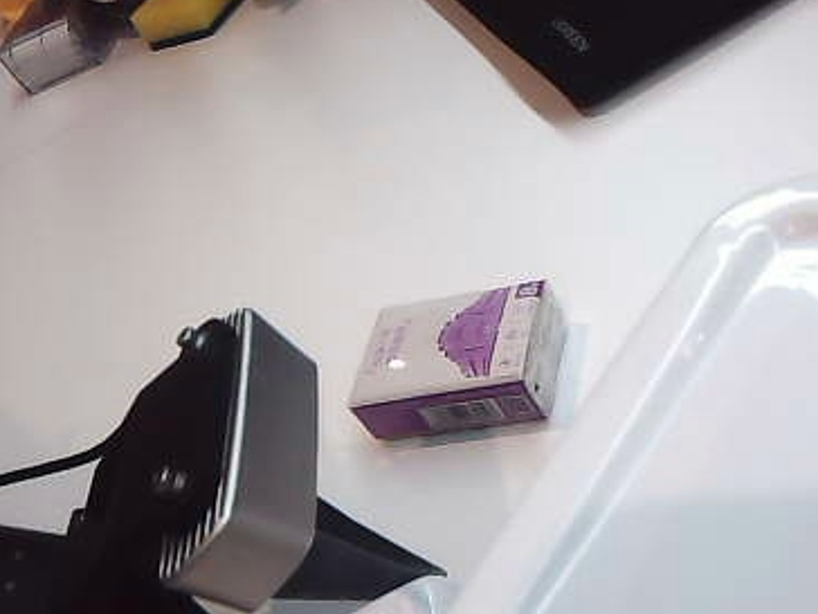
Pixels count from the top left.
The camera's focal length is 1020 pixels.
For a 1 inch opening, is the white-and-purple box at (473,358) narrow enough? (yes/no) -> no
